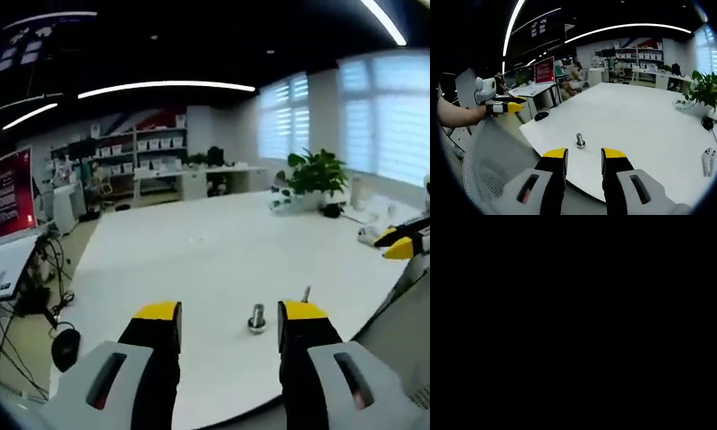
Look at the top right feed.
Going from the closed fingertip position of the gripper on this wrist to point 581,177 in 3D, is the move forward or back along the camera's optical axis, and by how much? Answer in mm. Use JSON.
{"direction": "forward", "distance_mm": 114}

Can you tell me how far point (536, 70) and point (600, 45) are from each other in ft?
18.096

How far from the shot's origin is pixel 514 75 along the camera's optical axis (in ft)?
13.569

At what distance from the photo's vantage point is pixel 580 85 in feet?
8.541

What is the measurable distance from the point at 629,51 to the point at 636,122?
17.747 feet

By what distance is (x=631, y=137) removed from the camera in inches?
14.04

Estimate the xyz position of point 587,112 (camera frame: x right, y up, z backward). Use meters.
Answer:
(0.046, -0.035, -0.618)

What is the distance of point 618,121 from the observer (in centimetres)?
48.2

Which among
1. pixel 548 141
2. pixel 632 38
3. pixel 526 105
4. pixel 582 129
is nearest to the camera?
pixel 548 141

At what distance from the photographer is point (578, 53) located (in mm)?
5835

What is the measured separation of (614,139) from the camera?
14.54 inches

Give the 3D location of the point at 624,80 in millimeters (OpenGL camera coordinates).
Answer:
(2262, 1391, -4410)

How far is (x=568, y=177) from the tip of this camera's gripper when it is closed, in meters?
0.215

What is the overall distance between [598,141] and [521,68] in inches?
222.69

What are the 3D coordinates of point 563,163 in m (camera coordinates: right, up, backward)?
(-0.016, -0.053, -0.078)

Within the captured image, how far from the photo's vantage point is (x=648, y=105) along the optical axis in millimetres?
562

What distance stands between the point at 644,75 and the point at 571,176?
532.1 centimetres

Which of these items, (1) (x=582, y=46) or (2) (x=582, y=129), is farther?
(1) (x=582, y=46)

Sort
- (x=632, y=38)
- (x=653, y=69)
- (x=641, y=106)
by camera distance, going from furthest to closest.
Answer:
(x=632, y=38) → (x=653, y=69) → (x=641, y=106)

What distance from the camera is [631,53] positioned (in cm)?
404.4

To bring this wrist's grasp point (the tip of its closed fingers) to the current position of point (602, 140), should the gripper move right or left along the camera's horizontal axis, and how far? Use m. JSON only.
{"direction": "right", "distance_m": 0.084}

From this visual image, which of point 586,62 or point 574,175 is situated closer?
point 574,175

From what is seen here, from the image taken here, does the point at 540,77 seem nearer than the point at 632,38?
Yes

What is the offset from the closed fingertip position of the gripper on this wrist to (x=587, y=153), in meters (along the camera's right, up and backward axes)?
(0.014, -0.121, -0.205)

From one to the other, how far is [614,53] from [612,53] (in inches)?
4.77

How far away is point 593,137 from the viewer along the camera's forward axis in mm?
406

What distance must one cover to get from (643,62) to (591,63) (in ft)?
10.551
